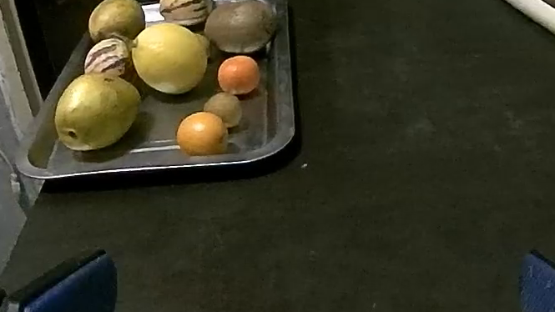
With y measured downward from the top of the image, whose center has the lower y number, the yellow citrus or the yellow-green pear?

the yellow citrus

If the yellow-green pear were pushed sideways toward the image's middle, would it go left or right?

right

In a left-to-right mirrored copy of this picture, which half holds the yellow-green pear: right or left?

right

